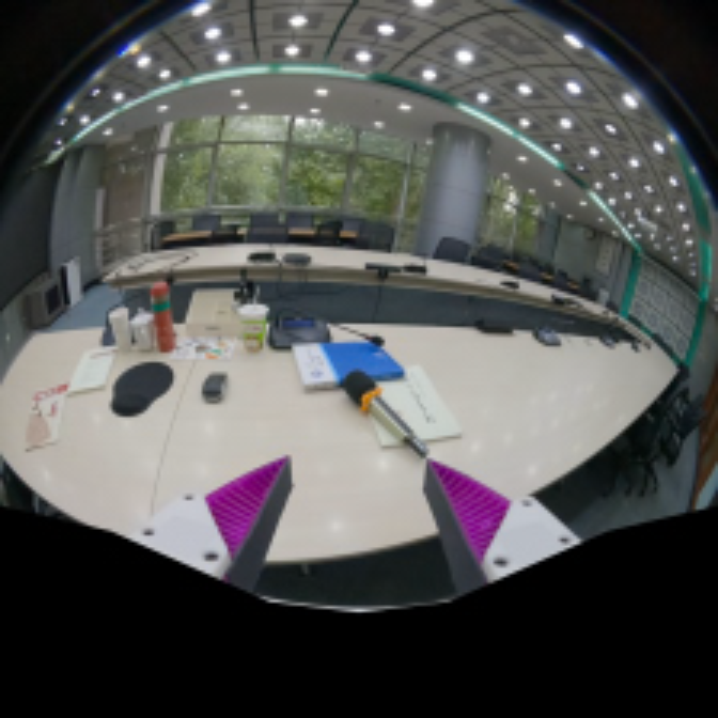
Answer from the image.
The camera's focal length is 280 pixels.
Input: What's the distance from my viewpoint to the mouse at (216, 386)? Give it in cm. Reply in plain English.
Output: Depth: 63 cm.
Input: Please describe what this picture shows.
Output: The picture shows a conference room with curved, pale tables holding various items, large windows with trees outside, and a gripper with purple-lined fingers in the foreground.
Input: Find the distance between the red bottle at (161, 312) and the surface at (440, 277). Give it in cm. Reply in plain English.
Output: Just about 204 cm.
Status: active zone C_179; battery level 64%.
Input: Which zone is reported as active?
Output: The active zone is reported as C_179.
Input: Not the pixel distance, the real one: how far is the long pale conference table at (530, 402) from the mouse at (216, 386)? Give it in cm. Reply in plain English.
Output: Looks like 95 cm.
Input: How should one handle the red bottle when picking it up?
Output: Grasp it firmly around its middle and keep it upright while lifting it.
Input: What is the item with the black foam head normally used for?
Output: Amplifying or recording a voice.
Input: Work out how far the red bottle at (161, 312) is from the camera's viewpoint. Give it in cm. Reply in plain English.
Output: Depth: 69 cm.
